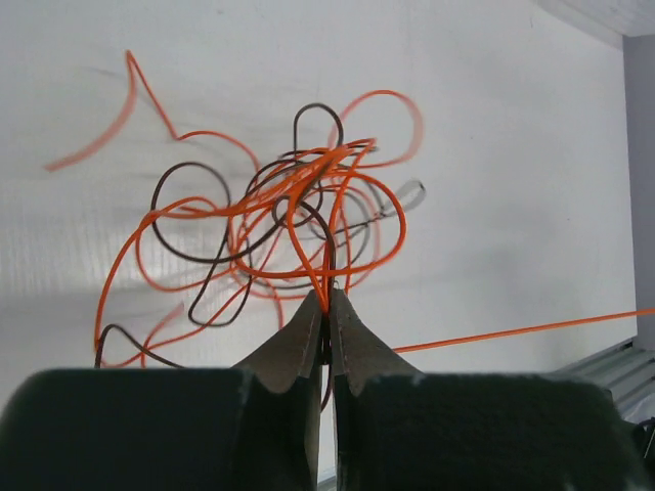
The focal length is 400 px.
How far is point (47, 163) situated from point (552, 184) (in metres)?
0.46

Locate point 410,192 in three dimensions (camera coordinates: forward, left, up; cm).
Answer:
(32.1, -6.5, 4.7)

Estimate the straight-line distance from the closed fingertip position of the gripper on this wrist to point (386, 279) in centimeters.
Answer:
16.2

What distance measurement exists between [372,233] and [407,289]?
0.187 feet

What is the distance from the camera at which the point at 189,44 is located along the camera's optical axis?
0.735 ft

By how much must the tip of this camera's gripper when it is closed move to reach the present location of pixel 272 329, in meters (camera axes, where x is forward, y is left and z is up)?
(0.103, 0.034, -0.032)

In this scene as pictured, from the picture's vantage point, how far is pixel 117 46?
0.20 metres

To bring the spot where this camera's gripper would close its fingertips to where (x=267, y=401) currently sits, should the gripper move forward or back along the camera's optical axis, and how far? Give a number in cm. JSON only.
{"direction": "back", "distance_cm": 10.8}

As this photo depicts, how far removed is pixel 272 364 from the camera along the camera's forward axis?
8.0 centimetres

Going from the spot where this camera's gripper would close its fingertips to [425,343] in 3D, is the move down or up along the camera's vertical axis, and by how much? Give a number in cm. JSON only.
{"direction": "down", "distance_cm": 5.8}

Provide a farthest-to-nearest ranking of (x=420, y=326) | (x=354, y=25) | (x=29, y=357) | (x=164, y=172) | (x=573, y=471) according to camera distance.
1. (x=420, y=326)
2. (x=354, y=25)
3. (x=164, y=172)
4. (x=29, y=357)
5. (x=573, y=471)

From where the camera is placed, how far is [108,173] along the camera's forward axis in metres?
0.20

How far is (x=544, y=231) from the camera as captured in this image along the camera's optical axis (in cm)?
43.5

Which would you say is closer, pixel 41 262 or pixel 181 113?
pixel 41 262

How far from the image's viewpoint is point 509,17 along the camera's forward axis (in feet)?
1.32

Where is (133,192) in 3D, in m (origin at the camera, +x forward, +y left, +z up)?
(0.207, 0.102, 0.031)

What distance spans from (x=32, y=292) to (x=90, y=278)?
2.4cm

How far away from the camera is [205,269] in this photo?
22.8 centimetres

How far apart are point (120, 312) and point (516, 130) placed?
39.1 cm

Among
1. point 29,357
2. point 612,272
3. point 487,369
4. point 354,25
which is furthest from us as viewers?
point 612,272

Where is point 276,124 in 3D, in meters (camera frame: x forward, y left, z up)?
(0.254, 0.034, 0.081)

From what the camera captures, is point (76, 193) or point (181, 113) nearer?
point (76, 193)

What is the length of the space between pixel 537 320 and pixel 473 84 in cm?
25.2

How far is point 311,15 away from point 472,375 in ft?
0.96

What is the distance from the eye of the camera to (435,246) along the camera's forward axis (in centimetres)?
33.6

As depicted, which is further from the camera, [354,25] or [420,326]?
[420,326]

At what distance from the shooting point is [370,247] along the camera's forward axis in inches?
11.69
